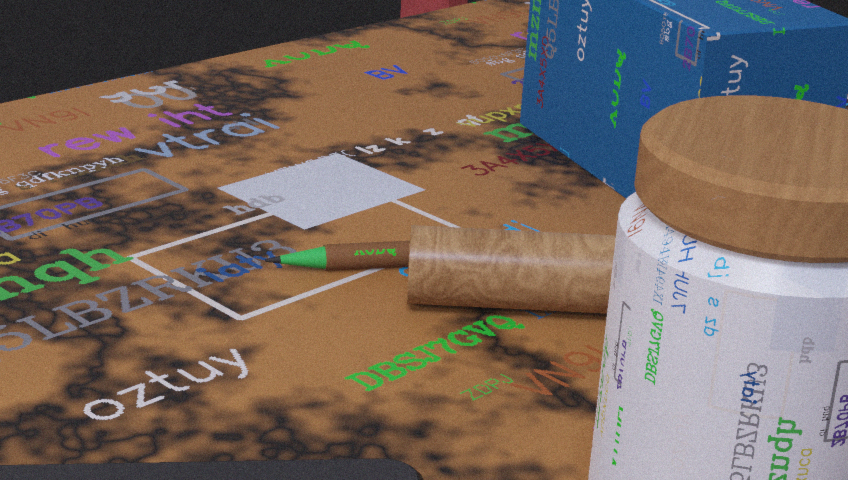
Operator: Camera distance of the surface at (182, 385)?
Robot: 42.0 cm
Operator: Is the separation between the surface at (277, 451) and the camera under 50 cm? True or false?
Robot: true
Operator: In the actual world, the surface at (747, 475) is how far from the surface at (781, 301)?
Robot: 3.8 cm
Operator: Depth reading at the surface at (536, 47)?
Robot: 61.7 cm
